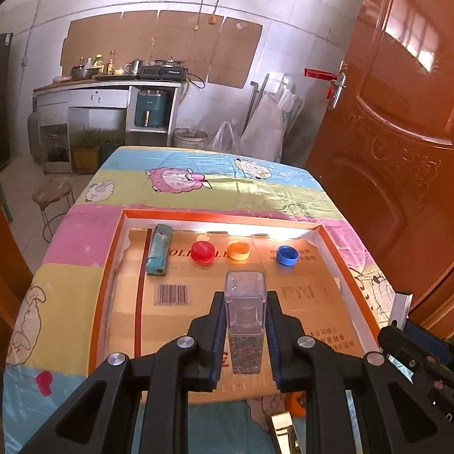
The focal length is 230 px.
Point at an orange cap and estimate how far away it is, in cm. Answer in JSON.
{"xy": [239, 250], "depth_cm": 29.3}
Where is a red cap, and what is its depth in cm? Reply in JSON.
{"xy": [203, 252], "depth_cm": 27.4}
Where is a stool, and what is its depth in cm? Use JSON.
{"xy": [54, 193], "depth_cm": 82.1}
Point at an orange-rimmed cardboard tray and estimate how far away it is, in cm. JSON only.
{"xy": [329, 278], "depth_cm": 30.6}
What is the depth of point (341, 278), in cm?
30.0
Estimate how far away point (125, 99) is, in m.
1.166
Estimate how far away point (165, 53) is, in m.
1.337
